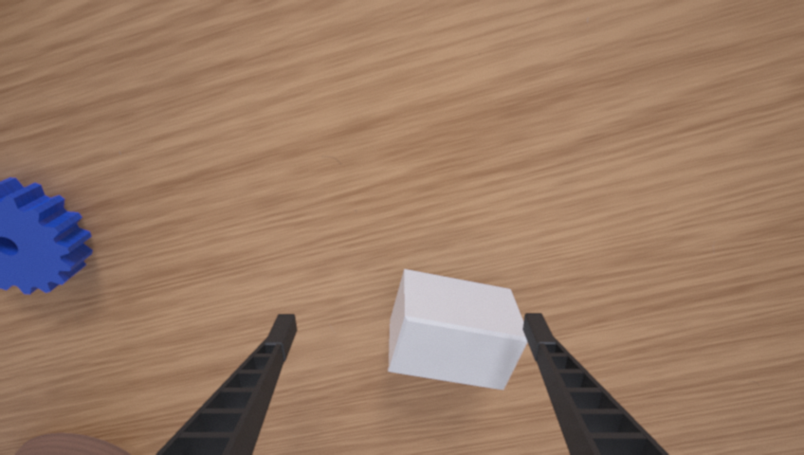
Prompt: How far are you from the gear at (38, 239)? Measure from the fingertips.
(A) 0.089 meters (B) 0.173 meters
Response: B

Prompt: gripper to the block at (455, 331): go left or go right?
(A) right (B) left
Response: A

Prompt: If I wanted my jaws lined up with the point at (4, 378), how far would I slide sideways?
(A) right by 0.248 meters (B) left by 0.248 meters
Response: B

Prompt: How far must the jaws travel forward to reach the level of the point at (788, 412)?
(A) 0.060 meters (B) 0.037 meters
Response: A

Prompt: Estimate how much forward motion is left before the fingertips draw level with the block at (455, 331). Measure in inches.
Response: 0.4 inches

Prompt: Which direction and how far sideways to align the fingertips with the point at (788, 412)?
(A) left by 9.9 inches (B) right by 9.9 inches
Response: B

